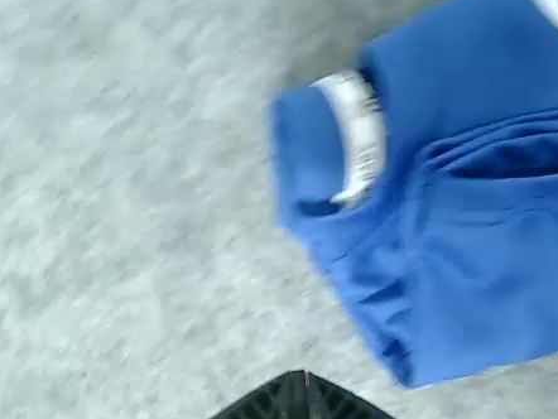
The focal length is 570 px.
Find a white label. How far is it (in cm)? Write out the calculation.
Location: (354, 135)
Edge pixels: (343, 72), (363, 196)
Apparent size = sqrt((363 - 343)**2 + (196 - 72)**2) = 126 px
Real size ~ 4.1 cm
Depth = focal length * real size / apparent size = 570 * 4.1 / 126 = 18.5 cm
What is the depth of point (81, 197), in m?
0.22
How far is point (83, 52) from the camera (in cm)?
20.3
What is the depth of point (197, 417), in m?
0.24
